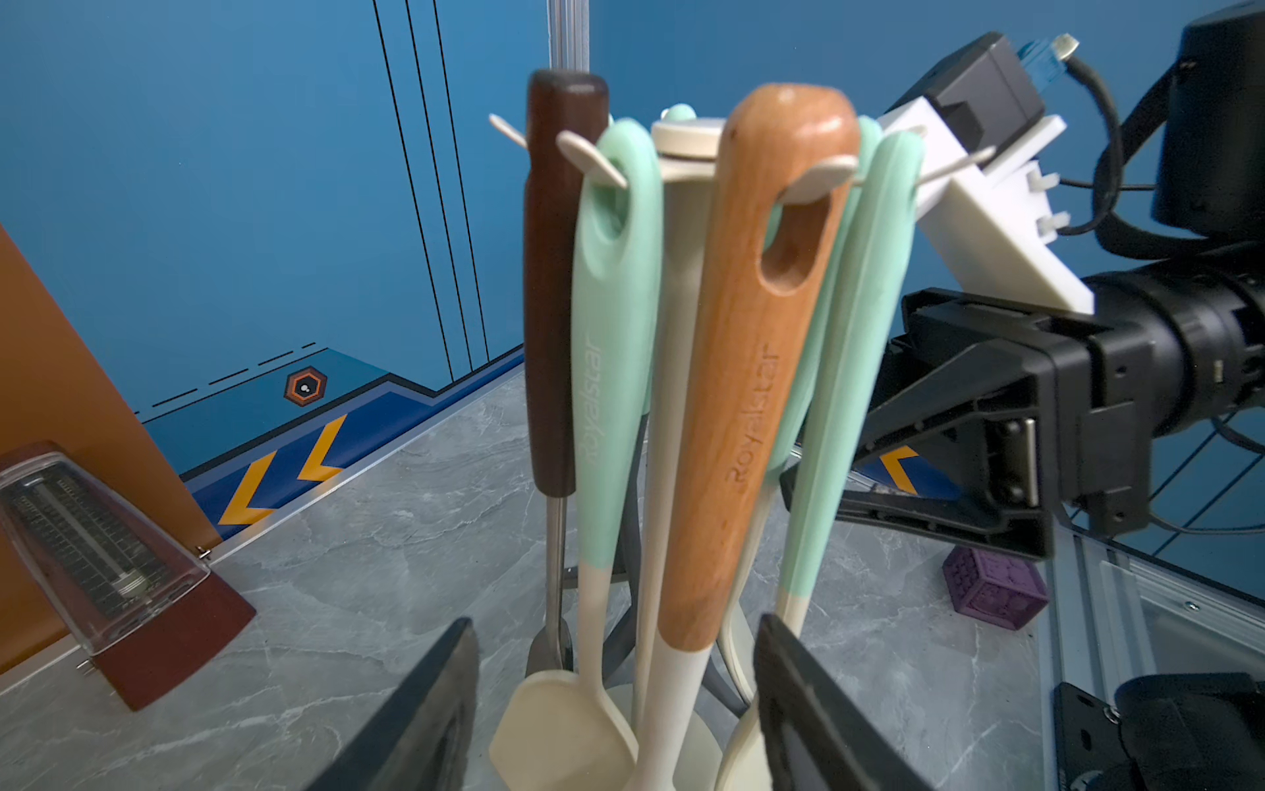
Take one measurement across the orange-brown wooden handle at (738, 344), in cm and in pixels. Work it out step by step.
Real span: about 12.4 cm
Edge pixels: (664, 639), (804, 85)
Apparent span = sqrt((804 - 664)^2 + (639 - 85)^2) = 571 px
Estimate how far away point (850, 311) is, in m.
0.09
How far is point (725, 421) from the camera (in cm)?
8.9
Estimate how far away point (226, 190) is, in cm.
41.2
